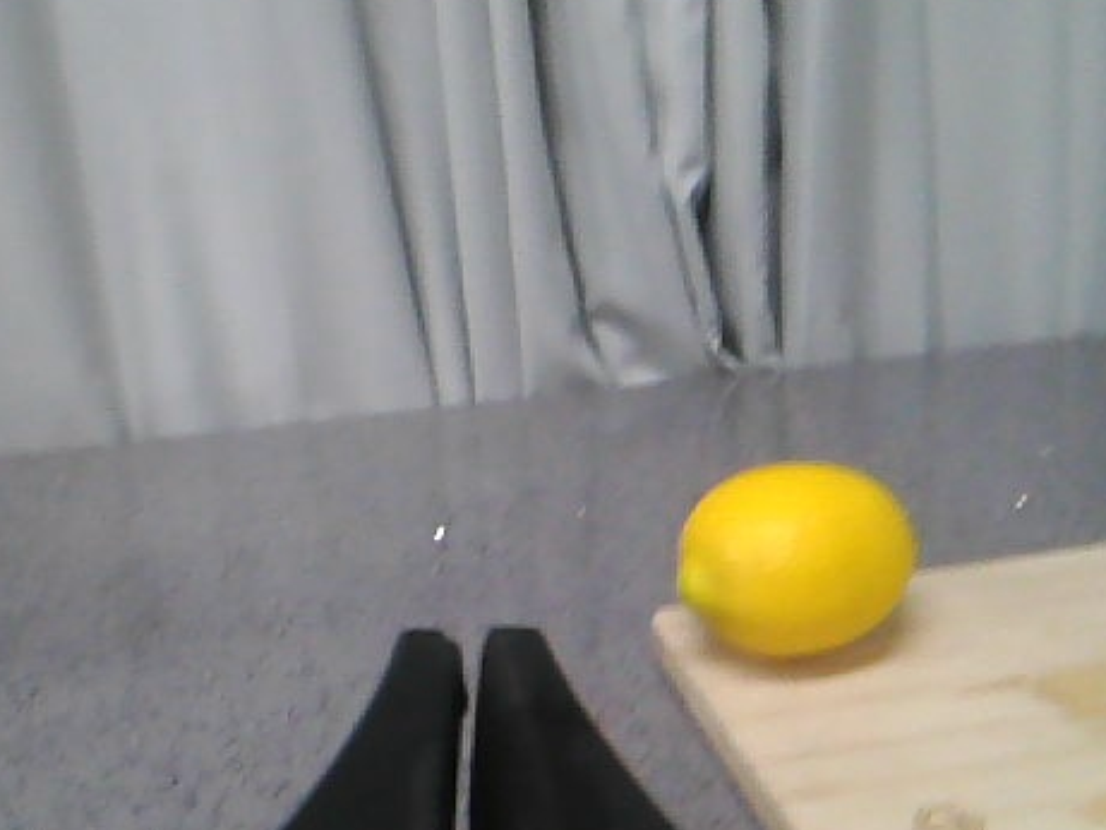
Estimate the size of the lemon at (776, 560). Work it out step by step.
Physical size ≈ 7.7 cm
Opposite edges: (680, 560), (915, 560)
Size in pixels = 915 - 680 = 235 px
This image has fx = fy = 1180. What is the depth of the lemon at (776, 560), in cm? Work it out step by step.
Distance from the camera = focal length × physical size / size in pixels = 1180 × 7.7 / 235 = 38.7 cm
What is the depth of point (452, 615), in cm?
49.4
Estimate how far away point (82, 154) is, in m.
0.71
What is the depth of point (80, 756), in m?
0.42
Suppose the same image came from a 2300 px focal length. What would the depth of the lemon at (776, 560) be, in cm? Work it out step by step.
Distance from the camera = focal length × physical size / size in pixels = 2300 × 7.7 / 235 = 75.4 cm
